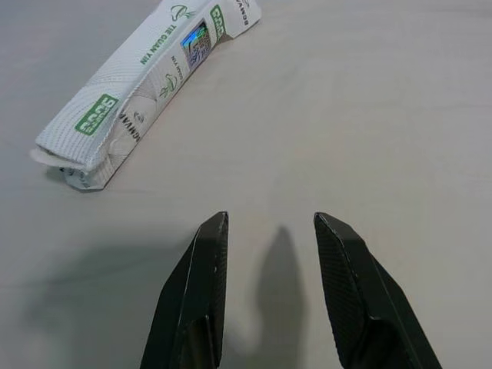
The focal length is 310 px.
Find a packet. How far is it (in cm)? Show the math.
Pixel: (147, 92)
Edge pixels: (114, 51), (168, 102)
Size in the image = sqrt((168 - 114)^2 + (102 - 51)^2) = 74 px
Real size ≈ 4.1 cm
Distance = focal length * real size / size in the image = 310 * 4.1 / 74 = 17.2 cm
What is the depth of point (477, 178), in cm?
15.5
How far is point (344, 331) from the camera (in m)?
0.08
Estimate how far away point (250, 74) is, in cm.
20.1
